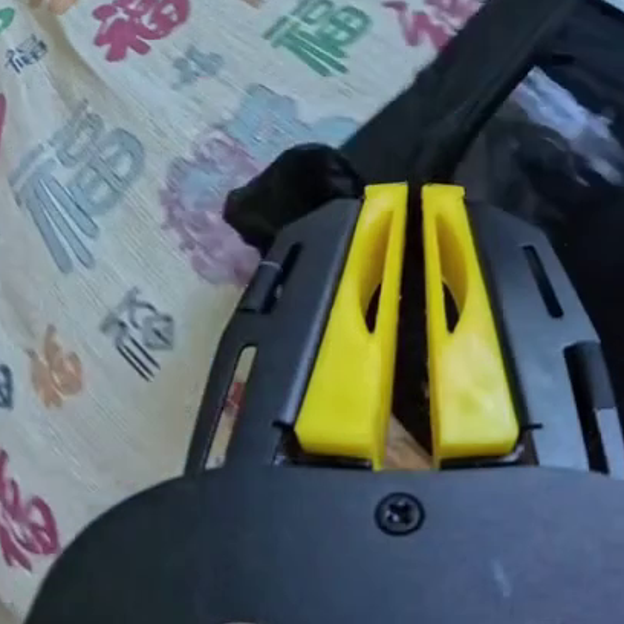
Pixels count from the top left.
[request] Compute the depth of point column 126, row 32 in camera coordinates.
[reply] ~416 mm
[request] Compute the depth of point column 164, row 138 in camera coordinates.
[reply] ~387 mm
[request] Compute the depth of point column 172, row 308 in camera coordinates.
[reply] ~365 mm
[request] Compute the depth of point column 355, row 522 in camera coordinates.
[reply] ~57 mm
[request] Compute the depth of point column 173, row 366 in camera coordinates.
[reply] ~359 mm
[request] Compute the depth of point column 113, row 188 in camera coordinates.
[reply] ~391 mm
